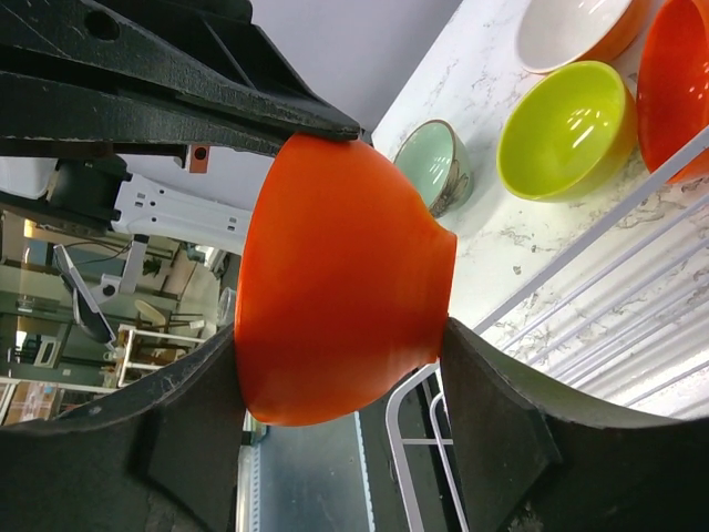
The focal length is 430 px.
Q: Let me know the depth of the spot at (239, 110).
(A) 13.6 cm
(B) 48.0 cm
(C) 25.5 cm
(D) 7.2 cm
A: (A) 13.6 cm
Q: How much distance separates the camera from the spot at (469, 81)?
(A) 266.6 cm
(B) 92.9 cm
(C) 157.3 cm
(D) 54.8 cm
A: (D) 54.8 cm
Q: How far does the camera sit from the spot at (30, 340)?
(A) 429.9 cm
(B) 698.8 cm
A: (A) 429.9 cm
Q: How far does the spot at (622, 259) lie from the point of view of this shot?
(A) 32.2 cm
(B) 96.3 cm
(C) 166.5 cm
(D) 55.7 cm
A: (A) 32.2 cm
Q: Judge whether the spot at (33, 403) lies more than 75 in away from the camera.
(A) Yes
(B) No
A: (A) Yes
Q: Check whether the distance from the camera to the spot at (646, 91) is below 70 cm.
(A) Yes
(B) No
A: (A) Yes
